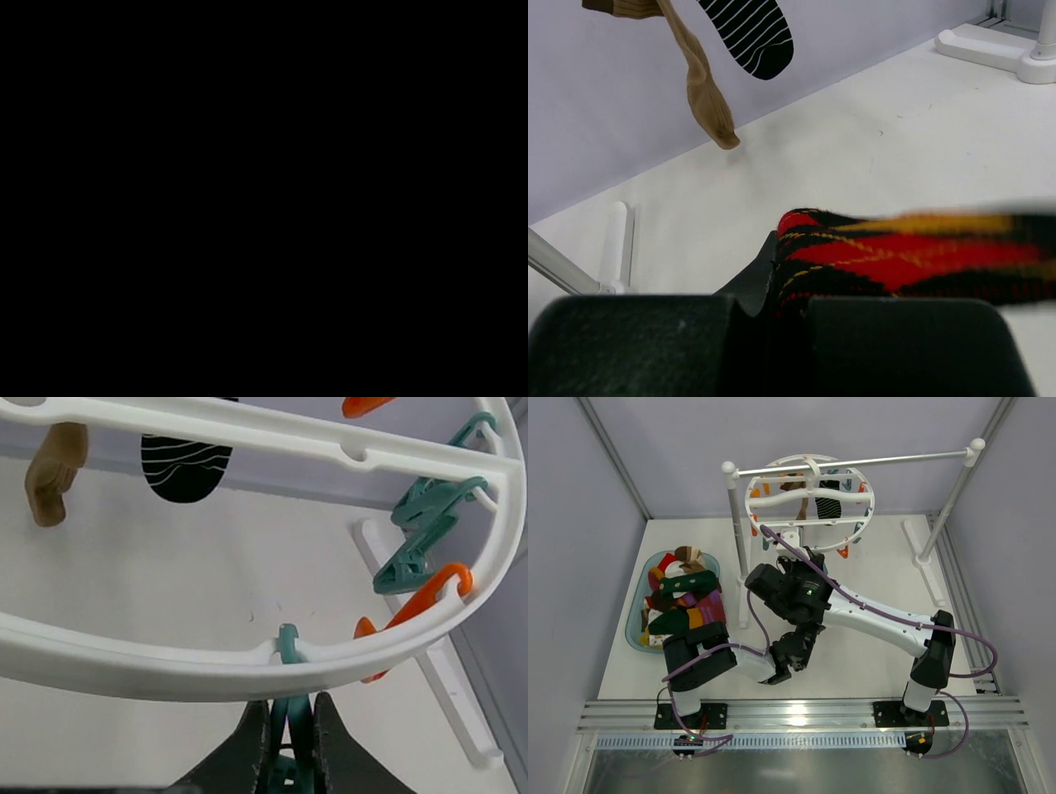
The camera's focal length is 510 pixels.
Operator: What is the distance that the fingertips are from the brown sock @ (53, 472)?
Robot: ~37.0 cm
